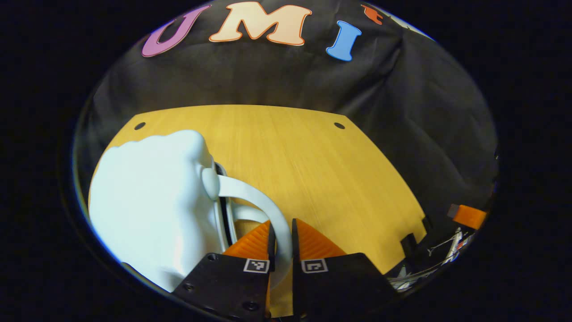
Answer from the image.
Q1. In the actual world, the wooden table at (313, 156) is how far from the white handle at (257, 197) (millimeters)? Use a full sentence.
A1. A string stretched from the wooden table at (313, 156) to the white handle at (257, 197) would measure 296 millimeters.

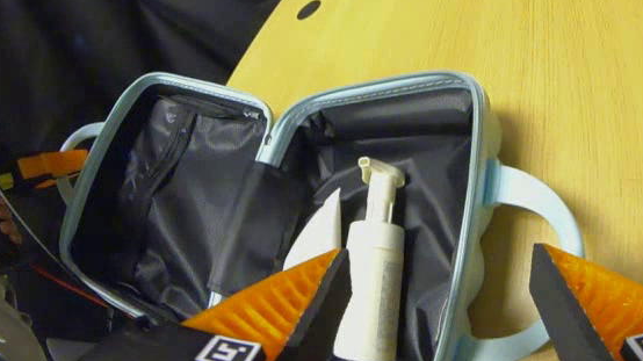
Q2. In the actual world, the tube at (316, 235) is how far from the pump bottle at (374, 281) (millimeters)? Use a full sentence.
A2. A string stretched from the tube at (316, 235) to the pump bottle at (374, 281) would measure 85 millimeters.

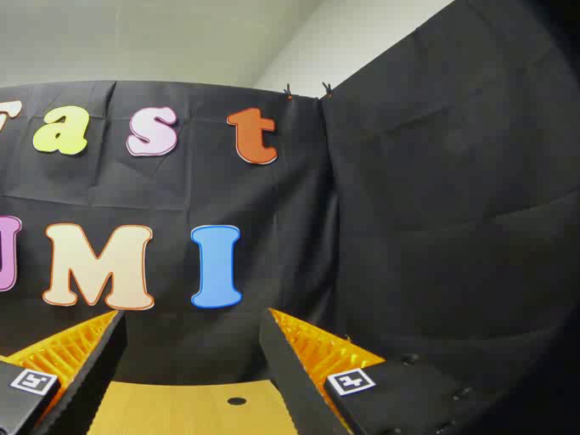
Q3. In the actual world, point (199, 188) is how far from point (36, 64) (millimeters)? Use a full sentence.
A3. A string stretched from point (199, 188) to point (36, 64) would measure 2982 millimeters.

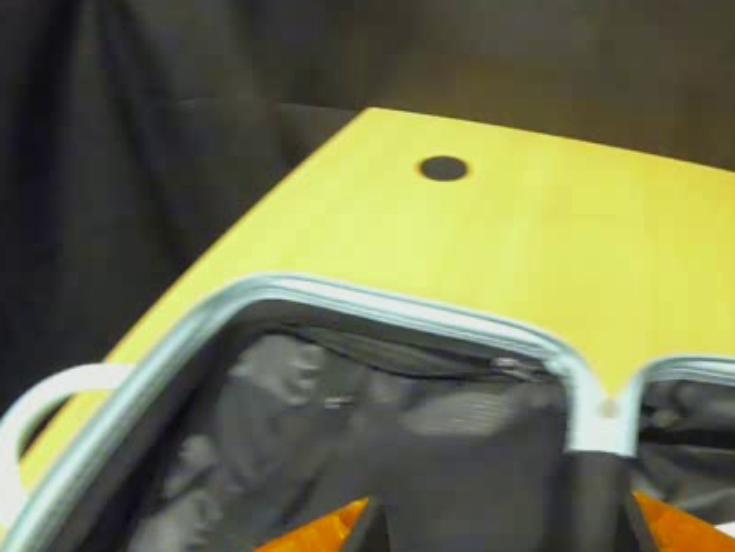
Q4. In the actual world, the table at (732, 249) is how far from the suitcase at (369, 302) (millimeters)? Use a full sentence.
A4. A string stretched from the table at (732, 249) to the suitcase at (369, 302) would measure 354 millimeters.

